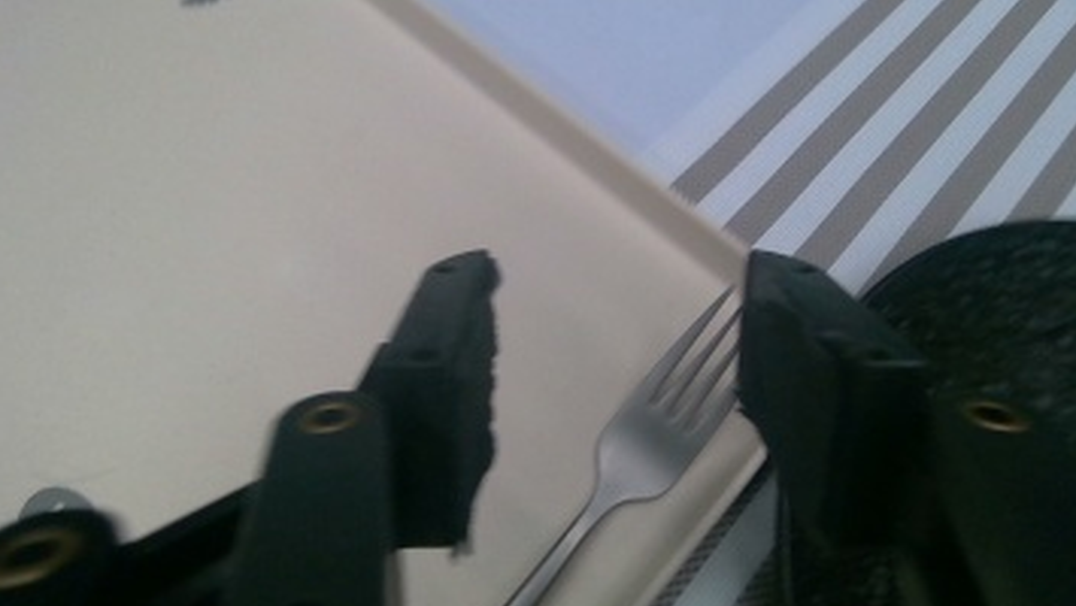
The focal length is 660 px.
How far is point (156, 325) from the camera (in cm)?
19.0
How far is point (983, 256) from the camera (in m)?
0.19
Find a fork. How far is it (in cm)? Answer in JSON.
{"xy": [671, 416], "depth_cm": 18.5}
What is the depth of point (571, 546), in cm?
16.9
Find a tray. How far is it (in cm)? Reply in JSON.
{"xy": [222, 137], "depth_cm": 22.1}
